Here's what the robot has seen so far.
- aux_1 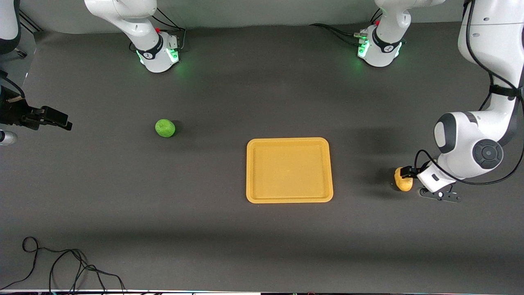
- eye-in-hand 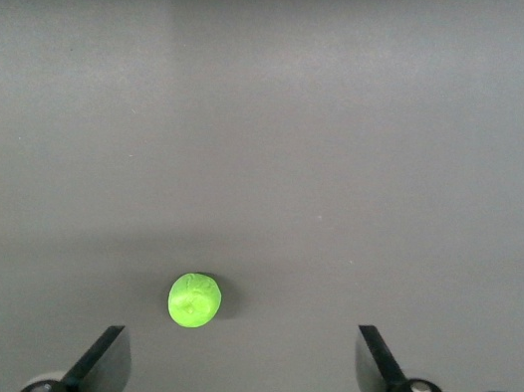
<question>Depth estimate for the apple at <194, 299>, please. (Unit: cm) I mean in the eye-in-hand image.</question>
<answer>53.9 cm.</answer>
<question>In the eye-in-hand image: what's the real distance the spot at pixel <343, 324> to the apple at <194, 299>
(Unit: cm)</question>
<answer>24.3 cm.</answer>
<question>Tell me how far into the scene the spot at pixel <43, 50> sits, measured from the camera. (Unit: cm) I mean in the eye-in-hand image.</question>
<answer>53.0 cm.</answer>
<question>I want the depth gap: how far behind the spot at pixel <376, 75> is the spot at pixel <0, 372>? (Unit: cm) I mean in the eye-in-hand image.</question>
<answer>9.9 cm.</answer>
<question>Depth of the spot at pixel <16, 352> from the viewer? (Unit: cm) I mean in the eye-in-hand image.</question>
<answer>62.5 cm.</answer>
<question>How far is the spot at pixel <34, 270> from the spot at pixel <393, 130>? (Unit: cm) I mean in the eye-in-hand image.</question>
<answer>58.6 cm.</answer>
